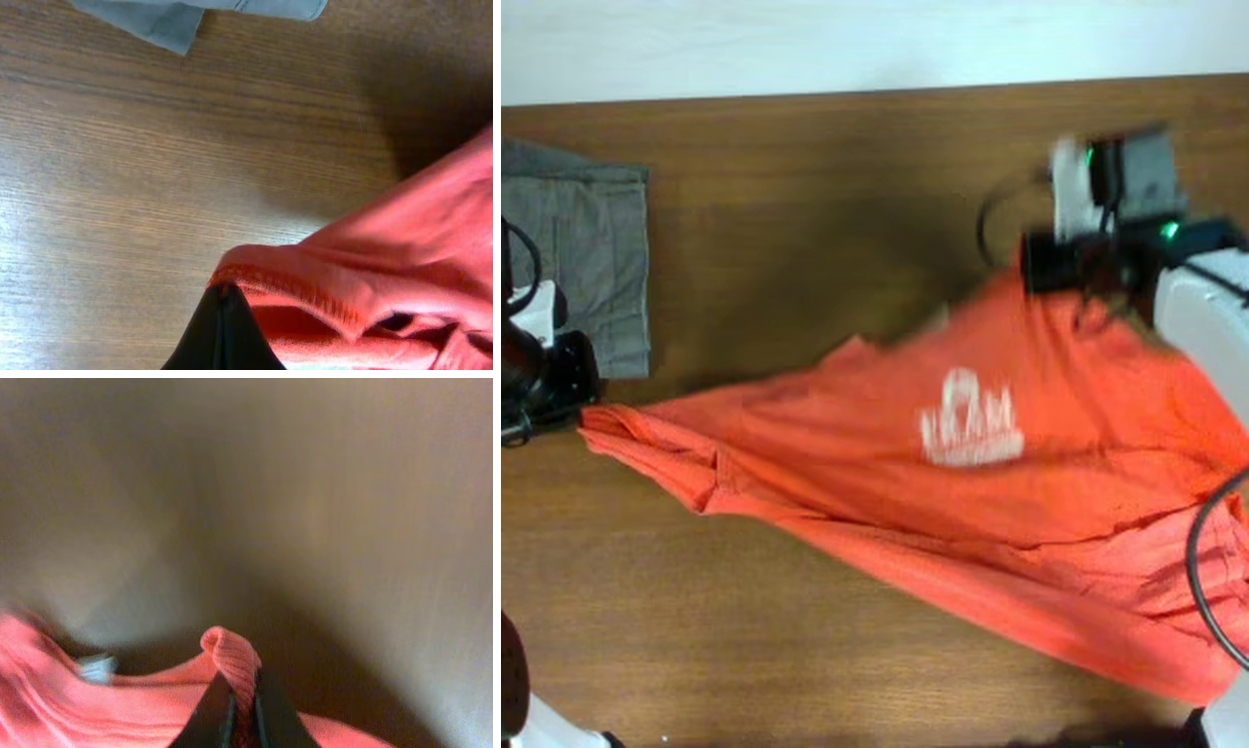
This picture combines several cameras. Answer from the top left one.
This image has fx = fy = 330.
- Which one is less deep in the scene, the surface at (211, 309) or the surface at (245, 68)?
- It looks like the surface at (211, 309) is nearer.
- Could you estimate how far the surface at (457, 26) is from the camera (inches)?
- Approximately 7.2 inches.
- Depth estimate for the surface at (46, 105), please. I need it in inches.
- Depth: 6.5 inches.
- The surface at (68, 349) and the surface at (408, 56): which one is nearer to the camera?
- The nearer one is the surface at (408, 56).
